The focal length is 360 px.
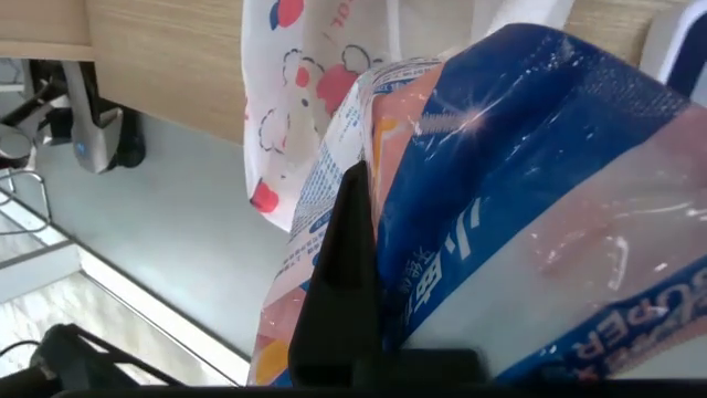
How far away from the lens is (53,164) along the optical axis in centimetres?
217.9

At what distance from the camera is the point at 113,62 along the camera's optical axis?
1.527 feet

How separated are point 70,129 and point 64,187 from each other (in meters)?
0.904

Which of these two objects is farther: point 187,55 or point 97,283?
point 97,283

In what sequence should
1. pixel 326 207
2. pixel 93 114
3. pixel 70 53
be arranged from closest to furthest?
1. pixel 326 207
2. pixel 70 53
3. pixel 93 114

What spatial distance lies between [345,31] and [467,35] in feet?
0.321

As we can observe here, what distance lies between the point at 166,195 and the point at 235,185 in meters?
0.475

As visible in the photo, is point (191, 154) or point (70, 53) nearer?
point (70, 53)

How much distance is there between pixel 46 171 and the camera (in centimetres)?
224.9

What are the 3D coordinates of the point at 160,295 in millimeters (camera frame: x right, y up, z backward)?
(-1048, -532, -1961)

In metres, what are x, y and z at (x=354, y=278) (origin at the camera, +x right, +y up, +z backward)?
(0.000, -0.017, -0.076)

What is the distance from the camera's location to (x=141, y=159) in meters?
1.648

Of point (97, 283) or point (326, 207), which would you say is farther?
point (97, 283)

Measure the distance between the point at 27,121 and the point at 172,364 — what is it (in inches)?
57.24

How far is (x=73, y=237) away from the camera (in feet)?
7.568

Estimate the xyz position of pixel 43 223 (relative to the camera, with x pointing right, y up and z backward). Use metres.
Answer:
(-2.078, -0.173, -2.408)

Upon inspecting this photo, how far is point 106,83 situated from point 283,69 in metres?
0.385

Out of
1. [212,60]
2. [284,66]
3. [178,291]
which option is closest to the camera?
[284,66]

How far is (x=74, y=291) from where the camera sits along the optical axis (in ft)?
8.032

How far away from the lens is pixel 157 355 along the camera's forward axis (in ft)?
7.021

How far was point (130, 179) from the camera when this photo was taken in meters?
1.799

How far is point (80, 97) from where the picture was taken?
4.532 feet

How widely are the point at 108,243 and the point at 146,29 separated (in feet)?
6.902
